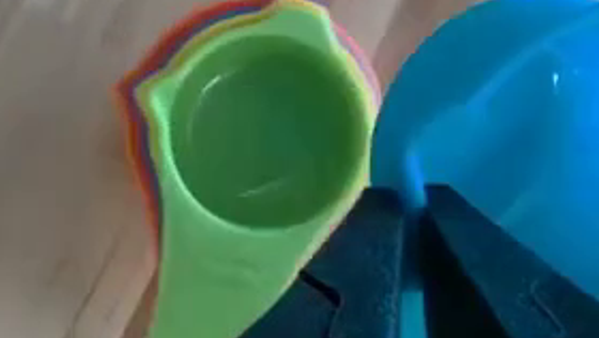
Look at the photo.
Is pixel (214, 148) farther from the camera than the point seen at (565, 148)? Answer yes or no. Yes
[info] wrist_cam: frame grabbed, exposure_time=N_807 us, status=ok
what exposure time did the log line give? the log gives an exposure time of N_807 us.
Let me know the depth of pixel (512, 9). Around 11.7 cm
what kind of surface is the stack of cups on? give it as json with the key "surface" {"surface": "light wood"}
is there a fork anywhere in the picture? no, there's no fork
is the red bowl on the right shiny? the shiny bowl-like thing on the right is actually blue, not red.
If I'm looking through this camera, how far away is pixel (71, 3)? Around 26.2 cm
